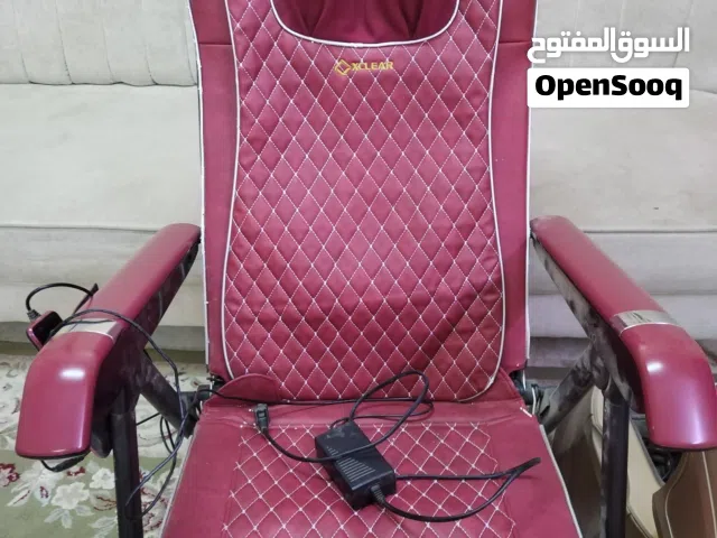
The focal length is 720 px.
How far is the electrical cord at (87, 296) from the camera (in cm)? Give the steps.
Endpoints: (24, 302), (98, 290)
Physical size ≈ 8.1 cm
Size in pixels = √((98 - 24)² + (302 - 290)²) = 75 px
Depth = focal length · physical size / size in pixels = 720 · 8.1 / 75 = 77.8 cm
